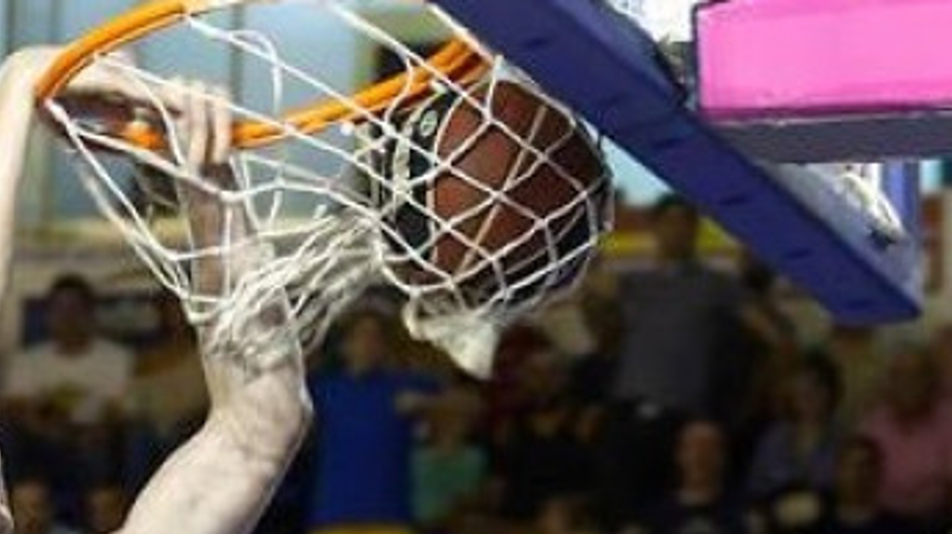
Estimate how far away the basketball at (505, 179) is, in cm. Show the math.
Opposite edges: (370, 194), (612, 192)
Physical size ≈ 30.7 cm
Apparent size = √((612 - 370)² + (194 - 192)²) = 242 px
Focal length ≈ 4690 px
Distance = focal length × physical size / apparent size = 4690 × 30.7 / 242 = 595.0 cm
